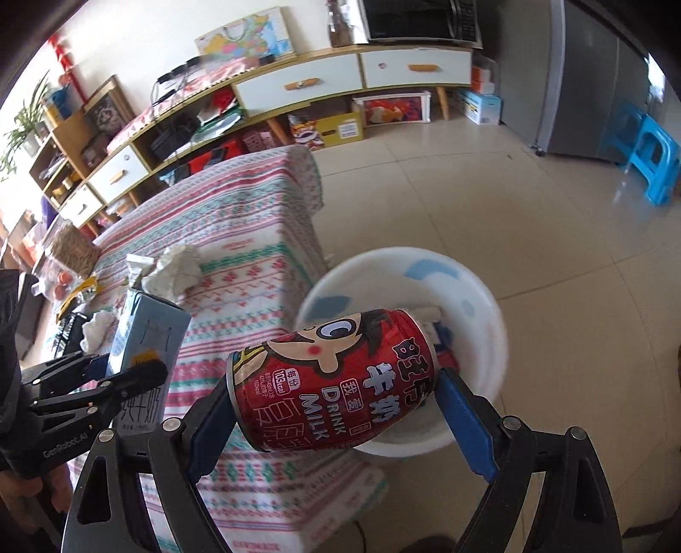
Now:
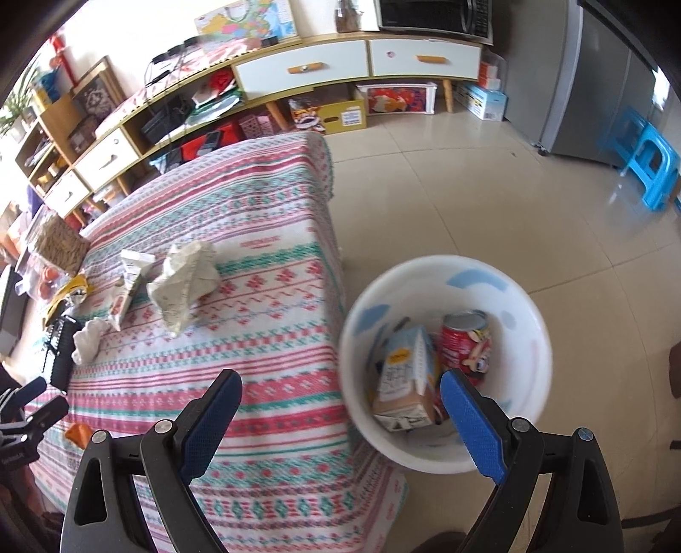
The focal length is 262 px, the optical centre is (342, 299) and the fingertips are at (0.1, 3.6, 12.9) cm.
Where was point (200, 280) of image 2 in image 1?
[184, 275]
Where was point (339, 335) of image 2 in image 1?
[294, 319]
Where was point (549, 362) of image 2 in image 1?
[505, 346]
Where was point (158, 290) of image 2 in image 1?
[150, 283]
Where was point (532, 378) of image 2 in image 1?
[490, 362]
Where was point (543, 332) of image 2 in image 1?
[498, 318]
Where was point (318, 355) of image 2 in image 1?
[272, 335]
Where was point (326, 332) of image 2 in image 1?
[281, 316]
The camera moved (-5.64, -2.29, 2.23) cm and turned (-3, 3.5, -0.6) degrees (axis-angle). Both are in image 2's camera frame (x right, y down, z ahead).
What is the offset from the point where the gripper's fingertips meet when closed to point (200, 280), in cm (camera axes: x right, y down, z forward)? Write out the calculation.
Match in image 1: (184, 275)
Lens distortion: too large to triangulate
Depth ≈ 20.3 cm
Right of the camera ≈ -12.3 cm
Down from the camera ≈ -1.7 cm
Offset = (right, down, depth) - fingertips = (-12.3, -1.7, 20.3) - (0.1, 3.6, 12.9) = (-12.4, -5.3, 7.4) cm
Would closing now pinch that exact spot? no
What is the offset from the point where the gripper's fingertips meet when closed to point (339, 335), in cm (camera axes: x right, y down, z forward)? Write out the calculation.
Match in image 1: (294, 319)
Lens distortion: small
With the camera's turn undone = (294, 319) rotated by (3, -3.5, 0.6) degrees = (277, 305)
Shift in x = 277 - 339 = -62 px
Pixels from centre = 277 - 342 = -65 px
Depth = (focal length × move right - pixels from centre × move ahead) / shift = (262 × (-5.64) - (-65) × 2.23) / (-62) = (-1477.68 - (-144.95)) / (-62) = -1332.73 / (-62) = 21.5 cm
Right of the camera = (x - centre x) × depth / focal length = (339 - 342) × 21.5 / 262 = -0.2 cm
Down from the camera = (y - centre y) × depth / focal length = (335 - 299) × 21.5 / 262 = 3.0 cm
Offset = (right, down, depth) - fingertips = (-0.2, 3.0, 21.5) - (0.1, 3.6, 12.9) = (-0.3, -0.6, 8.6) cm
Would closing now pinch that exact spot? no
